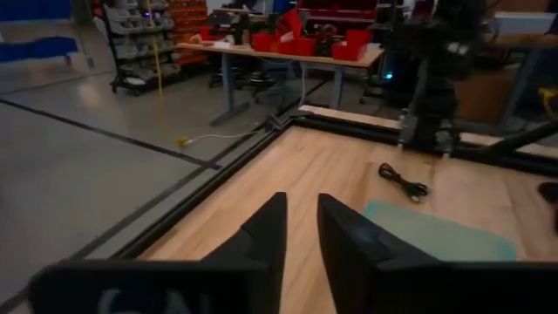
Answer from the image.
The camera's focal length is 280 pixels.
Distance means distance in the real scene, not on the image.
### How much is the distance from pixel (433, 92) to pixel (186, 160)?
roughly 6.7 ft

### Which one is closer to the lens, pixel (186, 160) or pixel (433, 92), in this image?
pixel (433, 92)

### closer to camera: pixel (99, 28) or pixel (358, 232)?
pixel (358, 232)

